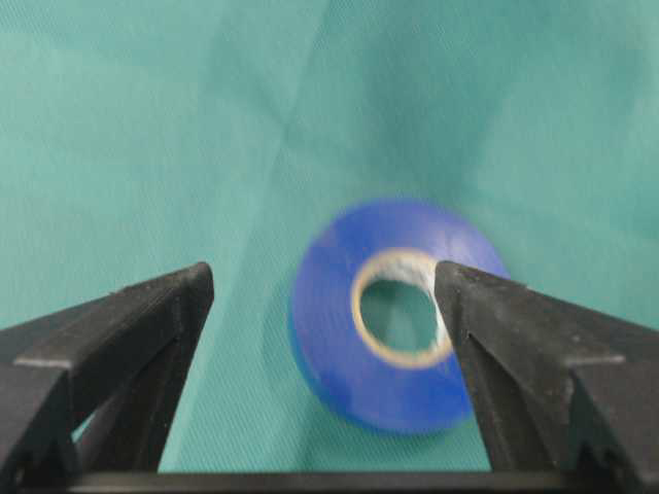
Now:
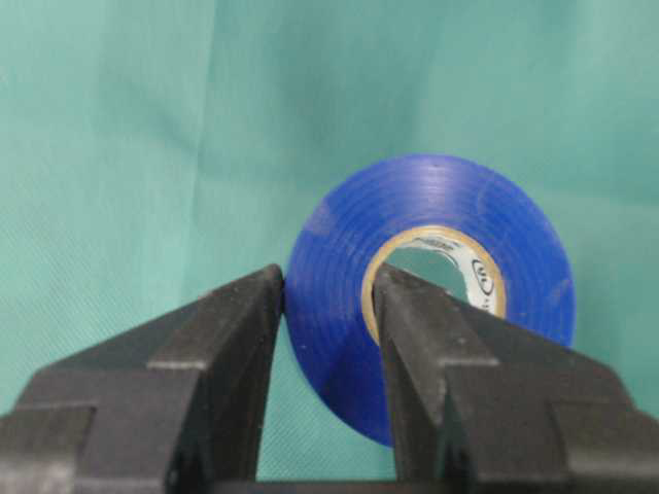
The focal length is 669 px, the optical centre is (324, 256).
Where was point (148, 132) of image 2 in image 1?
[246, 98]
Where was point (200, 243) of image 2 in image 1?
[272, 201]
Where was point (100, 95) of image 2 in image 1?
[211, 60]
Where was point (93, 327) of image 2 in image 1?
[161, 253]
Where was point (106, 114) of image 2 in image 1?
[213, 77]
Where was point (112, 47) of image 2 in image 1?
[230, 24]
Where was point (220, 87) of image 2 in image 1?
[316, 75]
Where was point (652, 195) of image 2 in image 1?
out of view
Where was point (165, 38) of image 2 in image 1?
[276, 26]
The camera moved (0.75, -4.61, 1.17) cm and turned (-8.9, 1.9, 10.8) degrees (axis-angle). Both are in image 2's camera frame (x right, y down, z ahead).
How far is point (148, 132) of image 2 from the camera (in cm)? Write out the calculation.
Match in image 1: (246, 98)
Lens distortion: small
Without the rotation = (246, 98) rotated by (8.9, -1.9, -10.8) degrees = (179, 4)
Shift in y = 4 - 132 = -128 px
Pixels from centre = 4 - 256 = -252 px
Depth = (focal length * move down - pixels from centre * move ahead) / shift = (669 * (-4.61) - (-252) * 1.17) / (-128) = (-3084.09 - (-294.84)) / (-128) = -2789.25 / (-128) = 21.8 cm
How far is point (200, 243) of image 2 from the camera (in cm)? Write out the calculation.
Match in image 1: (272, 201)
Lens distortion: small
Without the rotation = (272, 201) rotated by (8.9, -1.9, -10.8) degrees = (229, 108)
Shift in y = 108 - 243 = -135 px
Pixels from centre = 108 - 256 = -148 px
Depth = (focal length * move down - pixels from centre * move ahead) / shift = (669 * (-4.61) - (-148) * 1.17) / (-135) = (-3084.09 - (-173.16)) / (-135) = -2910.93 / (-135) = 21.6 cm
